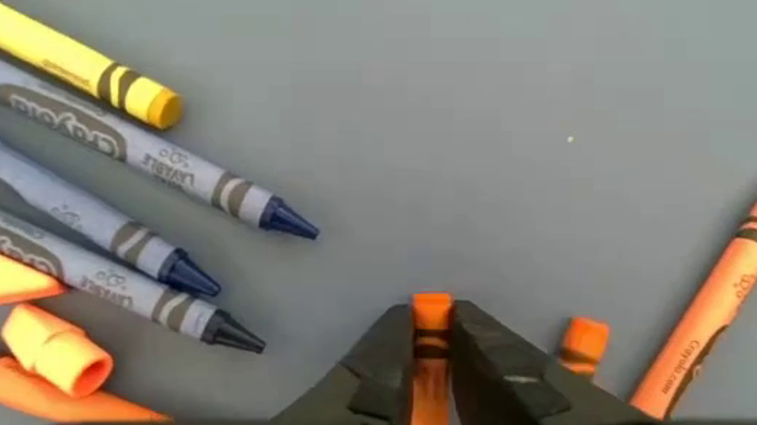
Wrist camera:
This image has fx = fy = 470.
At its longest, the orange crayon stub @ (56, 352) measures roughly 24 mm.
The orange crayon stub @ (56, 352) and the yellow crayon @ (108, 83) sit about 56 mm from each other.
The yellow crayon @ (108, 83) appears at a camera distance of 97 mm.
